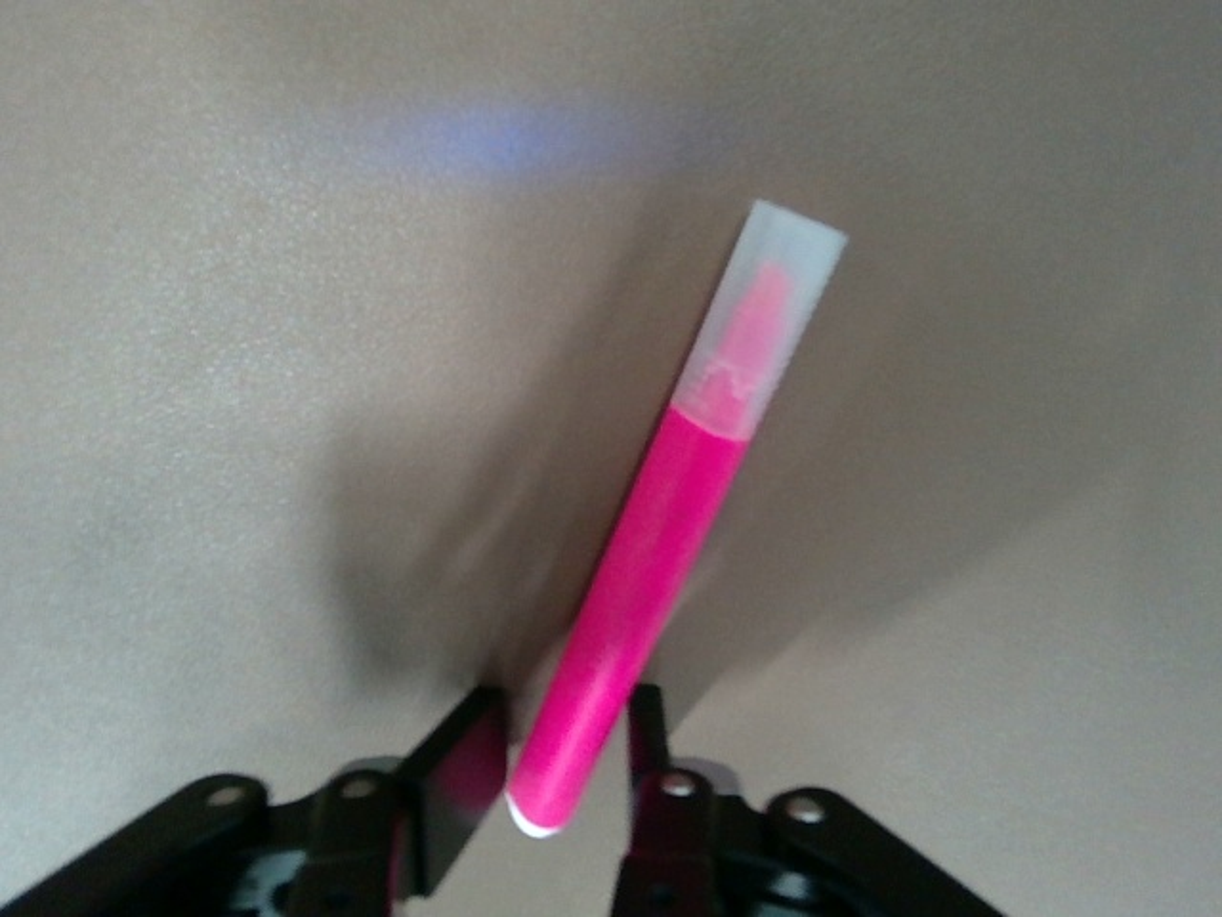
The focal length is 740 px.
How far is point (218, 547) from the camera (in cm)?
13.3
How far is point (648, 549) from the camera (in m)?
0.13
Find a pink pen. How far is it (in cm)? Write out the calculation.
Position in the image: (659, 556)
Edges: (622, 504), (704, 542)
Apparent size = √((704 - 622)² + (542 - 504)²) = 90 px
Actual size ≈ 1.6 cm
Distance from the camera = focal length · actual size / apparent size = 740 · 1.6 / 90 = 13.2 cm
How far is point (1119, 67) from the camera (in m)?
0.11
